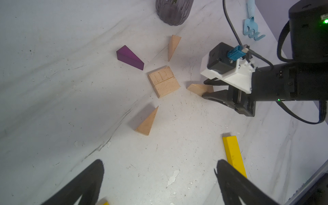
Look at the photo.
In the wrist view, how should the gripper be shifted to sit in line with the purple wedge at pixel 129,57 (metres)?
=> Left: 0.070 meters / up: 0.054 meters
